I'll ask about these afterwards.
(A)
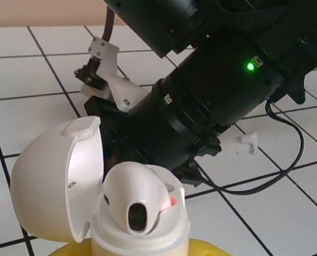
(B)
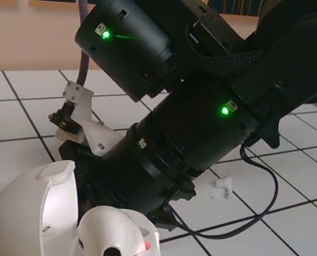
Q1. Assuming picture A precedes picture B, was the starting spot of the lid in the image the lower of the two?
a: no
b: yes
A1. a

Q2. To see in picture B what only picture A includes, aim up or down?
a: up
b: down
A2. b

